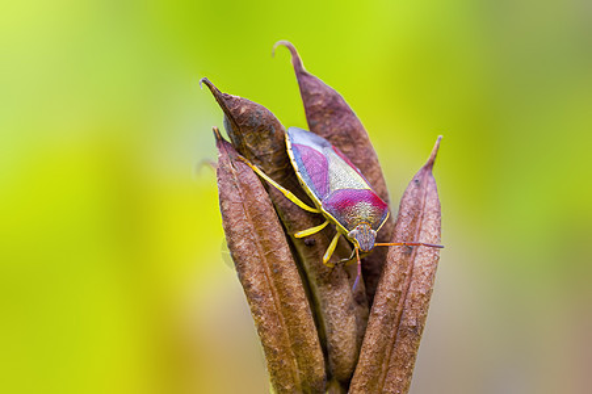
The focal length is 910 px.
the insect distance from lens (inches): 3
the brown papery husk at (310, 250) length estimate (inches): 1
